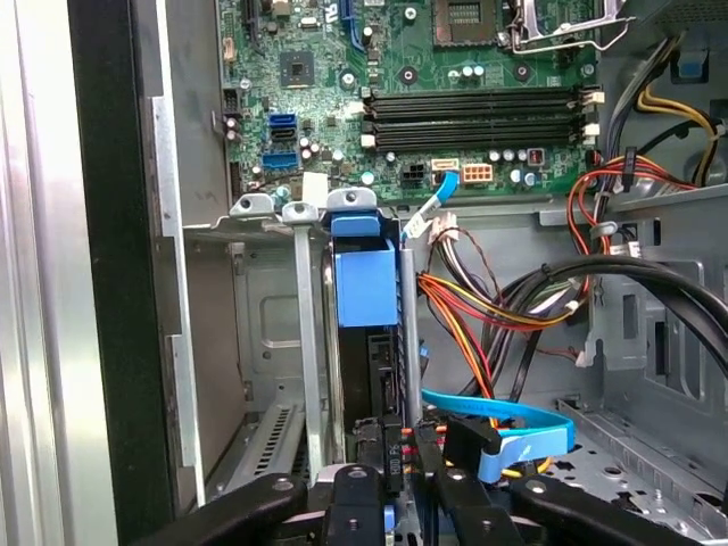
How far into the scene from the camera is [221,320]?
268 millimetres

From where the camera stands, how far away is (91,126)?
0.134 metres

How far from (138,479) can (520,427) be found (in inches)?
5.76

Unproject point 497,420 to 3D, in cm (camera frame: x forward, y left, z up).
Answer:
(19.9, -5.9, -6.3)

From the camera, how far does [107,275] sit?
13.7 centimetres

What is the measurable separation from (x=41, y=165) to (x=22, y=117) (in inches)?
1.33

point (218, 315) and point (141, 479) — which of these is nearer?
point (141, 479)

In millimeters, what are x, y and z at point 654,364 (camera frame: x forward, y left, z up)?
(297, -194, -57)

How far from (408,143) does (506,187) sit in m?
0.071

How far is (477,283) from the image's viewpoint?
0.278 metres

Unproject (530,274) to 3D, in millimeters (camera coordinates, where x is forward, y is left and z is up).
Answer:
(264, -98, 2)

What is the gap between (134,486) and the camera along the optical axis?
0.464 feet

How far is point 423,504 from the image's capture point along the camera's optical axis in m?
0.116

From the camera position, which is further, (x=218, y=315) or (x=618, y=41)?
(x=618, y=41)

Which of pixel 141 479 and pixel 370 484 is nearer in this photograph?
pixel 370 484

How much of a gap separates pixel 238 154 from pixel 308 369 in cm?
17.8

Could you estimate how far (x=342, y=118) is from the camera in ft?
0.945

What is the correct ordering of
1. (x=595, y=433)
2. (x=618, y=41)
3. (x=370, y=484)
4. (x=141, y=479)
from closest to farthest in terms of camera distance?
1. (x=370, y=484)
2. (x=141, y=479)
3. (x=595, y=433)
4. (x=618, y=41)

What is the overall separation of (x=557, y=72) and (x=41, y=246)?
36.7 cm

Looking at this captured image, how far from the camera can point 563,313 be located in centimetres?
25.4

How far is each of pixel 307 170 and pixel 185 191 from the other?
95mm

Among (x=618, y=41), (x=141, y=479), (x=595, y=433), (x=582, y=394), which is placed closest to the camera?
(x=141, y=479)

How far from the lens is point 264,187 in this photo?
0.944 ft
